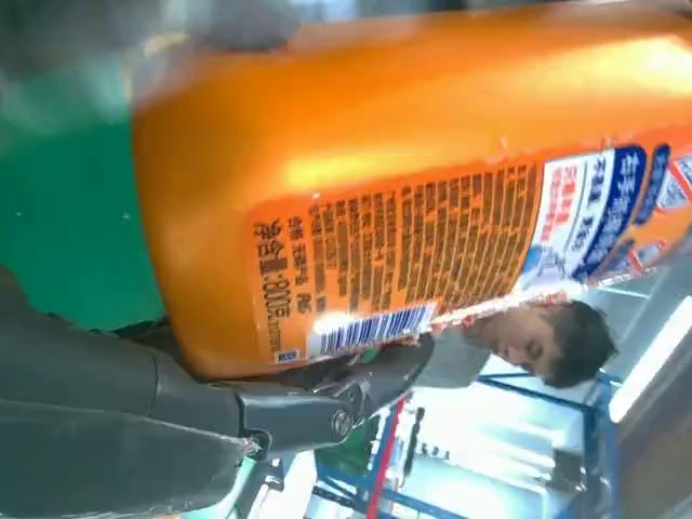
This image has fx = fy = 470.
In the real scene, the surface at (24, 202) and the surface at (43, 280) are separated by 58mm, point to point.
Seen from the camera, the surface at (112, 136) lies at a depth of 338mm.
The image puts the surface at (40, 154) at a depth of 281mm.
Of the two, the surface at (51, 223) and the surface at (115, 226), the one nearest the camera is the surface at (51, 223).
The estimated depth of the surface at (43, 280) from the camera is 304mm.
The surface at (24, 202) appears at a camera distance of 277mm.
